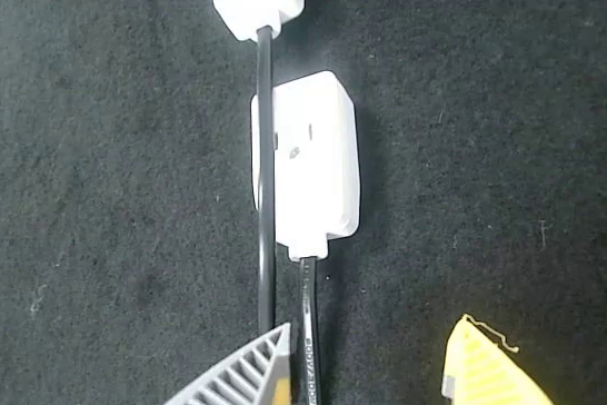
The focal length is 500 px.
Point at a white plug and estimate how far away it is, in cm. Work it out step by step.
Position in the image: (314, 110)
Opposite edges: (314, 75), (319, 257)
Apparent span = √((319 − 314)² + (257 − 75)²) = 182 px
Physical span ≈ 5.6 cm
Depth = focal length × physical span / apparent span = 500 × 5.6 / 182 = 15.4 cm
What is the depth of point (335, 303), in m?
0.159
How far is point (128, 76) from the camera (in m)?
0.216
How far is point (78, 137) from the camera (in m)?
0.220
